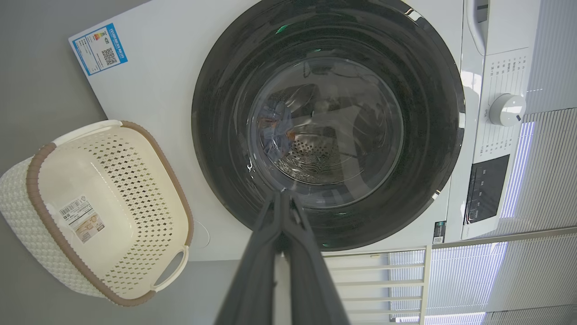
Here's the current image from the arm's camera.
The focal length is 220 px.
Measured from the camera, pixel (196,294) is 63.3 cm away.
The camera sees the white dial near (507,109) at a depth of 31.9 cm.
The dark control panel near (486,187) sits 39.3 cm from the camera.
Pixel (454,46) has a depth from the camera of 29.1 cm.
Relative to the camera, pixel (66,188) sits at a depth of 36.4 cm.
